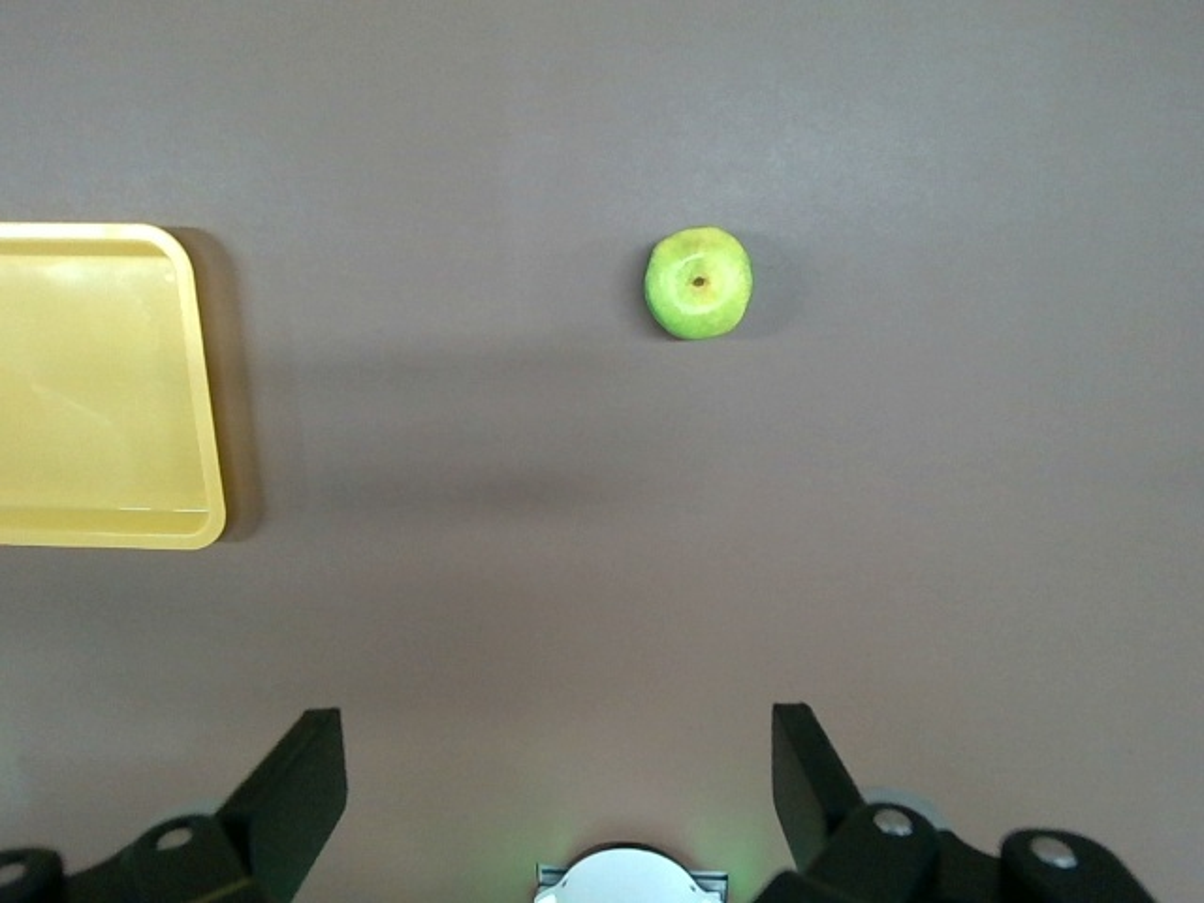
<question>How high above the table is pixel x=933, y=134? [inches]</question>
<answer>0.0 inches</answer>
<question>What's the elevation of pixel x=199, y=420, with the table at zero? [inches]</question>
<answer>1.2 inches</answer>
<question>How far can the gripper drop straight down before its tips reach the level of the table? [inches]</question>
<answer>17.1 inches</answer>
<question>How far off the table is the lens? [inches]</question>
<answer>22.6 inches</answer>
